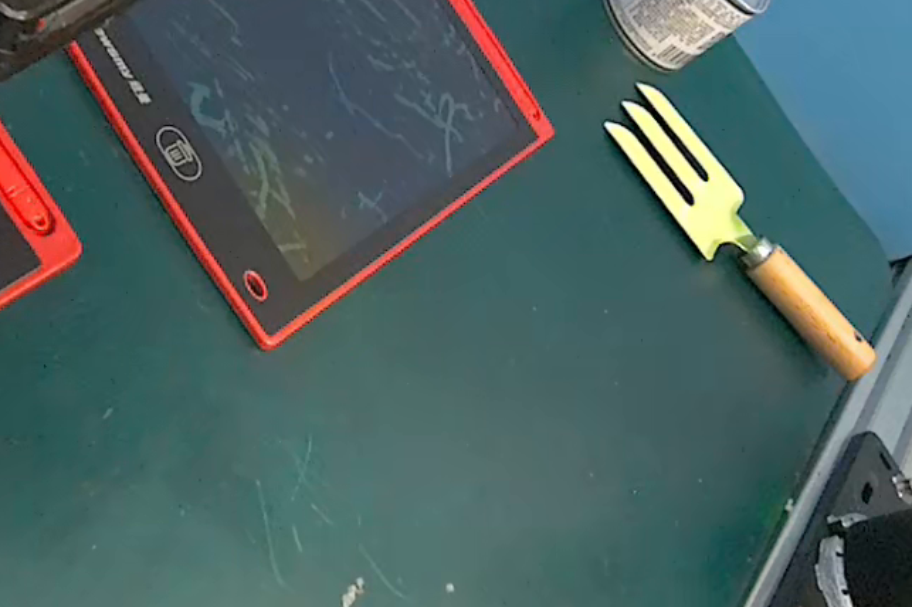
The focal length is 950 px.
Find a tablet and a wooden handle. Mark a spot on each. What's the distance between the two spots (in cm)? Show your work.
Tablet: at (317, 107), depth: about 38.2 cm
Wooden handle: at (780, 278), depth: about 50.8 cm
Difference in the image plane: about 25.6 cm
Depth difference = 50.8 - 38.2 = 12.6 cm
Distance = sqrt(difference in the image plane^2 + depth difference^2) = sqrt(25.6^2 + 12.6^2) = 28.5 cm
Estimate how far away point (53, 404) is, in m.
0.276
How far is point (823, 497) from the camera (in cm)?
47.3
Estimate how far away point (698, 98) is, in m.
0.569
